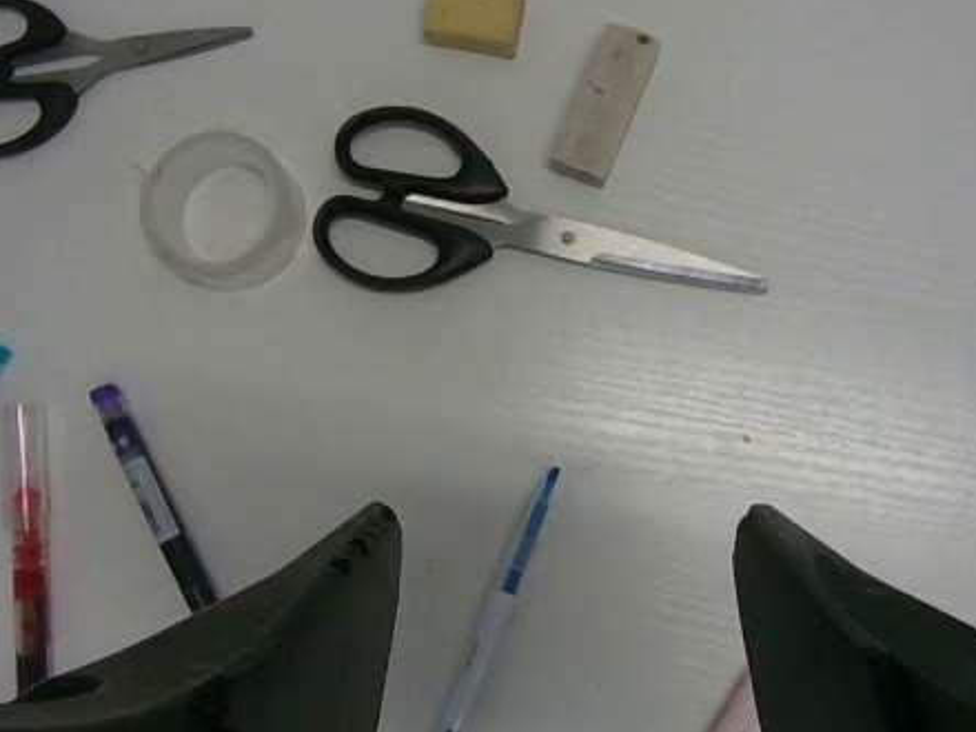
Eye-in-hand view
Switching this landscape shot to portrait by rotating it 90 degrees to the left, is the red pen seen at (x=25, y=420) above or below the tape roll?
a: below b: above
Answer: a
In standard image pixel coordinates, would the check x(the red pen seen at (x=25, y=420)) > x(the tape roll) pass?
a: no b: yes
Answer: a
